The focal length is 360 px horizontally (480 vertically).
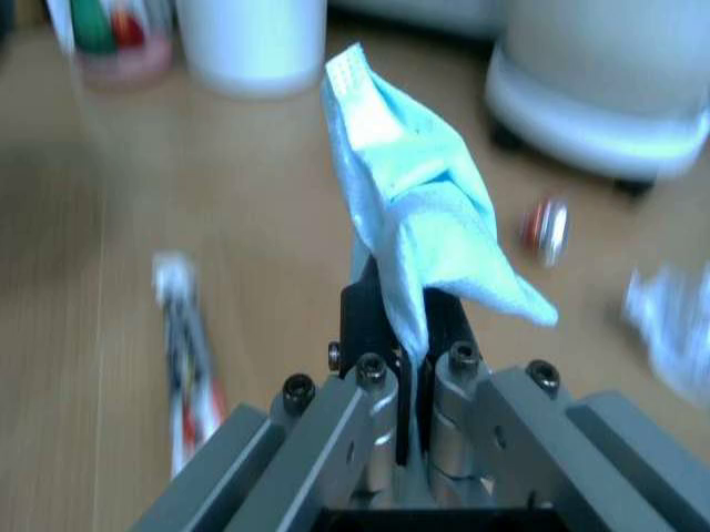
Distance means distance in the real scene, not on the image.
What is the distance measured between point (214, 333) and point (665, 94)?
0.70 m

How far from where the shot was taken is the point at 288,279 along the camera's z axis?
477 mm

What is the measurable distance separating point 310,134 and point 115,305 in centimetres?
41.4

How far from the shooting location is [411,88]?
86.9 centimetres

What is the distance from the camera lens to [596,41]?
0.54 metres

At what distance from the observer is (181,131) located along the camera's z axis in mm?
681

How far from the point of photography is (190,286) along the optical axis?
426 millimetres

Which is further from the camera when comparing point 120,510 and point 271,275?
point 271,275

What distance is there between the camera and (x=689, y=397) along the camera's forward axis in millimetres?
413

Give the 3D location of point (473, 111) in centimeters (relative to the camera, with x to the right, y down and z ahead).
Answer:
(28.0, -27.4, 82.0)

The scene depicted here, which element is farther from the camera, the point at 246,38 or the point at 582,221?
the point at 246,38

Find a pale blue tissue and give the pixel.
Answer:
(421, 226)

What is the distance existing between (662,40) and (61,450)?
821 mm

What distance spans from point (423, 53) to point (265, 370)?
0.89 meters

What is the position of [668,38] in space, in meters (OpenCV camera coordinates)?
(0.447, -0.246, 0.498)

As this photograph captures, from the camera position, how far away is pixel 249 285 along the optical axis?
0.47m

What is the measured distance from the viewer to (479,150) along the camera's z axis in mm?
717

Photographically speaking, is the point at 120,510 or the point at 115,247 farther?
the point at 115,247
